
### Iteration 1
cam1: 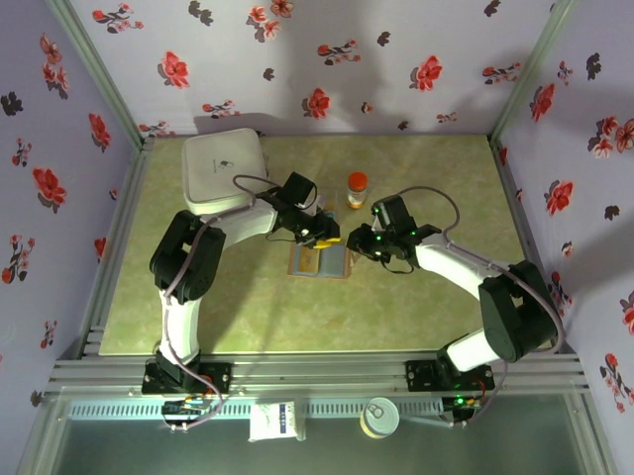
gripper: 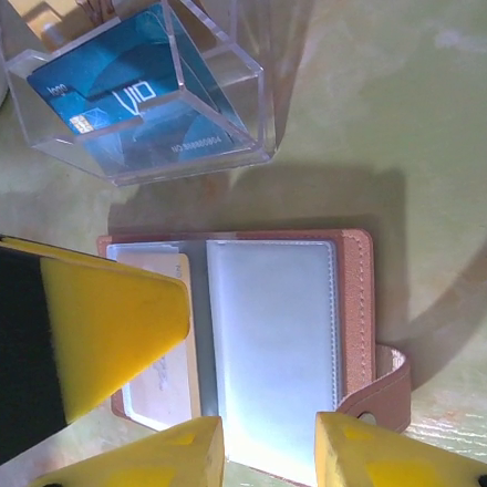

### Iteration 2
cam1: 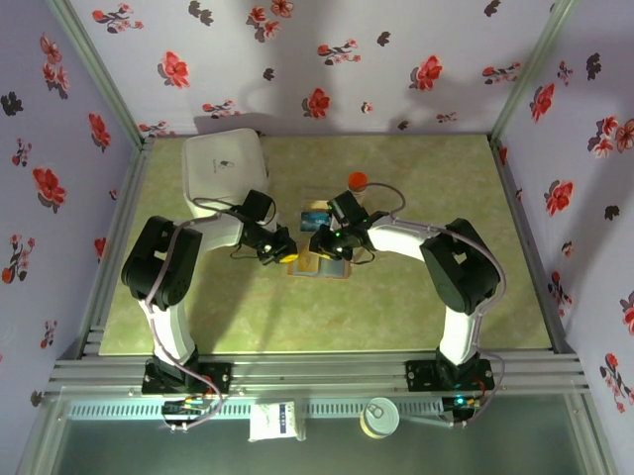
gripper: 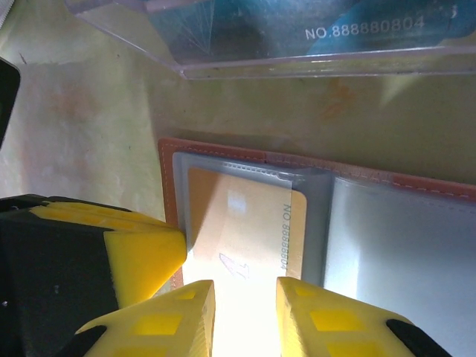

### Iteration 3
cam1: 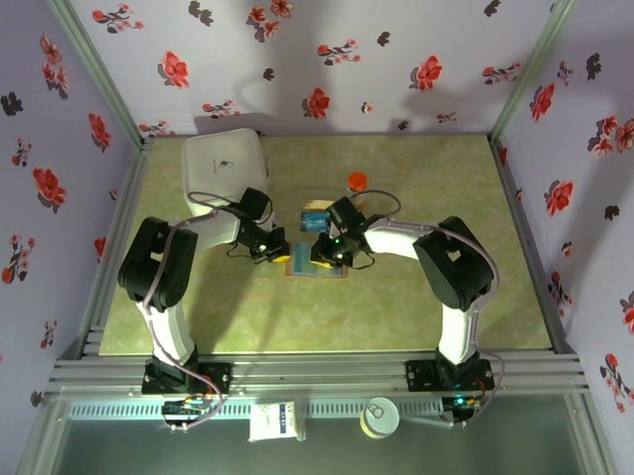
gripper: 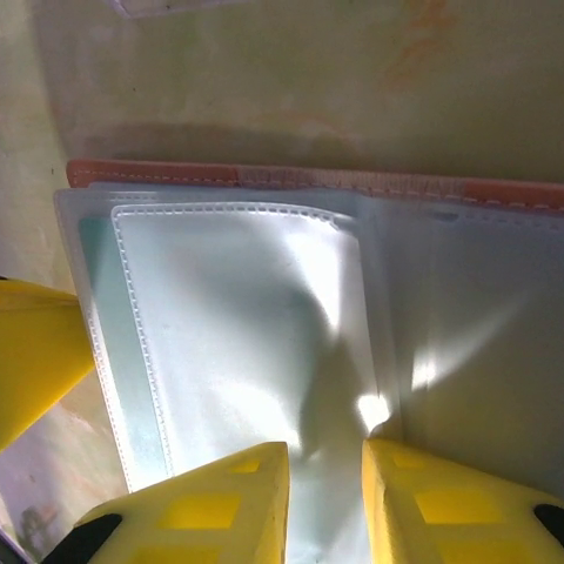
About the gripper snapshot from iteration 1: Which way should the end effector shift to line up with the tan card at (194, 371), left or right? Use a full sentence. Aligning the TCP with the tan card at (194, 371) requires a shift to the left.
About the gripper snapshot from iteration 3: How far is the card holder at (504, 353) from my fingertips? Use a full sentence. The separation between the fingertips and the card holder at (504, 353) measures 1.7 in.
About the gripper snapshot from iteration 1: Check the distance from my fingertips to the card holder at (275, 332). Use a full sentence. The gap from the gripper tips to the card holder at (275, 332) is around 2.9 in.
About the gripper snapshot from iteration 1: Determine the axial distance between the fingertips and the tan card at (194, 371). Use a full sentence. The fingertips would draw even with the tan card at (194, 371) after a forward move of 3.4 in.
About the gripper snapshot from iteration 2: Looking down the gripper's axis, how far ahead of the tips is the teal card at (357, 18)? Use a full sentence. Along where the gripper points, the separation between its tips and the teal card at (357, 18) is 0.4 in.
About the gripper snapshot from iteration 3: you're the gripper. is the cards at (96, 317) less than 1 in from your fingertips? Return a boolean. False
